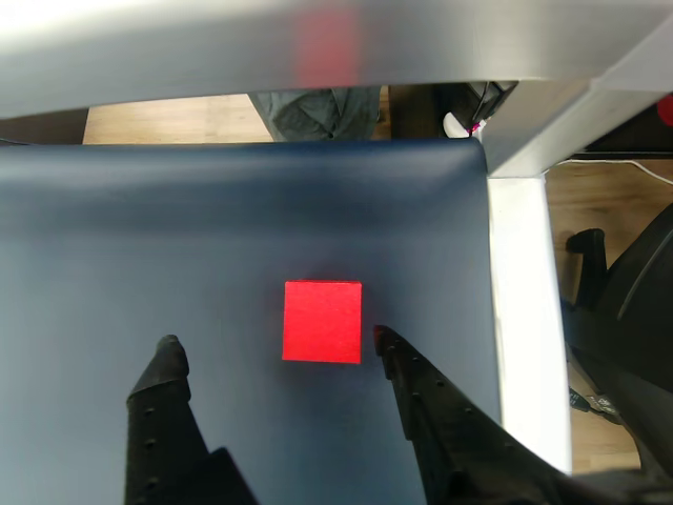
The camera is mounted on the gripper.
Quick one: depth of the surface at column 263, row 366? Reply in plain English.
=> The distance between the camera and the surface at column 263, row 366 comes out to 174 mm.
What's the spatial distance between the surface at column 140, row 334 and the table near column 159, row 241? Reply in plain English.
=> The table near column 159, row 241 lies at a distance from the surface at column 140, row 334 of about 65 mm.
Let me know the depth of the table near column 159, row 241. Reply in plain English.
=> The distance from the camera to the table near column 159, row 241 is 182 mm.
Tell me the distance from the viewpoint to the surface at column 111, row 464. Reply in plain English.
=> Seen from the camera, the surface at column 111, row 464 lies at a depth of 175 mm.
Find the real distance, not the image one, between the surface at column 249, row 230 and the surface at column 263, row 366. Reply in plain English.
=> Taking depth into account, the surface at column 249, row 230 and the surface at column 263, row 366 are 93 mm apart.
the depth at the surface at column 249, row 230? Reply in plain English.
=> In camera coordinates, the surface at column 249, row 230 has a depth of 180 mm.
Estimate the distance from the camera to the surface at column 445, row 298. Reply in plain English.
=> The estimated depth of the surface at column 445, row 298 from the camera is 174 mm.
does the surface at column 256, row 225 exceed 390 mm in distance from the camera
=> no
